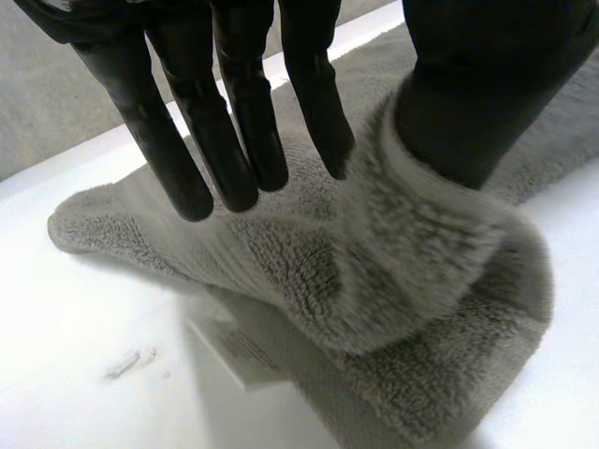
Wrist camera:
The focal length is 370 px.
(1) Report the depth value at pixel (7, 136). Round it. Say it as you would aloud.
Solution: Twenty-three inches
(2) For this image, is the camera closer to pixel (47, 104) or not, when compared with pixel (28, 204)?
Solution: No
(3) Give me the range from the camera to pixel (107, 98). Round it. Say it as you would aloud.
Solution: Twenty-four inches
